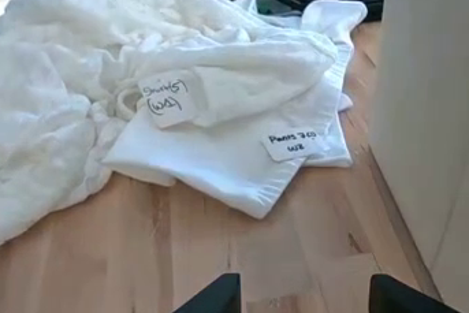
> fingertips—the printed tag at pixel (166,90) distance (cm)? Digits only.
28
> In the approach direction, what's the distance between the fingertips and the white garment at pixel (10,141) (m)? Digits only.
0.21
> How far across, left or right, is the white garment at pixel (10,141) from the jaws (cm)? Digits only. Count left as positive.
19
